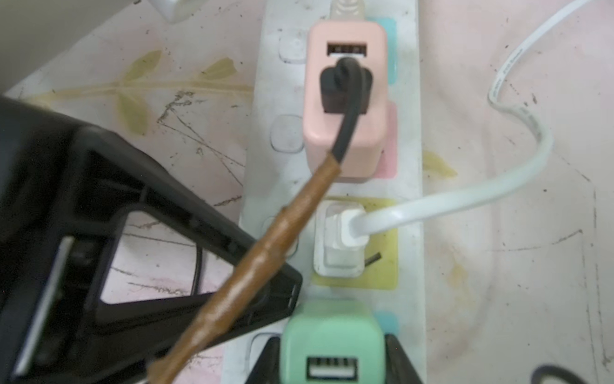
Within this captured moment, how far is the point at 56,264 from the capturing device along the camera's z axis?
74 millimetres

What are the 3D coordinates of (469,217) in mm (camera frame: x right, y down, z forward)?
(83, 12, 155)

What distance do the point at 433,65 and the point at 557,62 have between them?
0.072m

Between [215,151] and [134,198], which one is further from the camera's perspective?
[215,151]

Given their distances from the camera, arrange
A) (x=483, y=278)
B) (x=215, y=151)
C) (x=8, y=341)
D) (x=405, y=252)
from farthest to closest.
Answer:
(x=215, y=151)
(x=483, y=278)
(x=405, y=252)
(x=8, y=341)

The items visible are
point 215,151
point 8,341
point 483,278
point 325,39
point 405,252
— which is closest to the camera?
point 8,341

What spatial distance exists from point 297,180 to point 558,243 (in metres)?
0.134

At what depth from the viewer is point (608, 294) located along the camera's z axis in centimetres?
14.3

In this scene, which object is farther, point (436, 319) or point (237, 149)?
point (237, 149)

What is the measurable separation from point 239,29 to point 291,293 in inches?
5.77

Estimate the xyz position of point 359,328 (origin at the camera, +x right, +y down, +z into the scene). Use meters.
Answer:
(0.014, 0.032, 0.080)

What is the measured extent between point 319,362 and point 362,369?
1.1cm

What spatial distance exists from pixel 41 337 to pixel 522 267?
180 mm

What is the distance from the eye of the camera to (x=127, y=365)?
86 mm

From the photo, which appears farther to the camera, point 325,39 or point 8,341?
point 325,39

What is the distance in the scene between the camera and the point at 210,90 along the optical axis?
17.9 centimetres

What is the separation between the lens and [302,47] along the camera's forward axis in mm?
148

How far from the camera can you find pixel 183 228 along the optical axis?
0.309 ft

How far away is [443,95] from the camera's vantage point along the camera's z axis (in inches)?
6.65

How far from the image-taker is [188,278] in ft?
0.523

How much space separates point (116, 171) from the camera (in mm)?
84

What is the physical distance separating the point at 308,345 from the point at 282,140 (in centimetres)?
8.5

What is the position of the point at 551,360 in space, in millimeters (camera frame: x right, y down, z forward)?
(113, 72, 140)
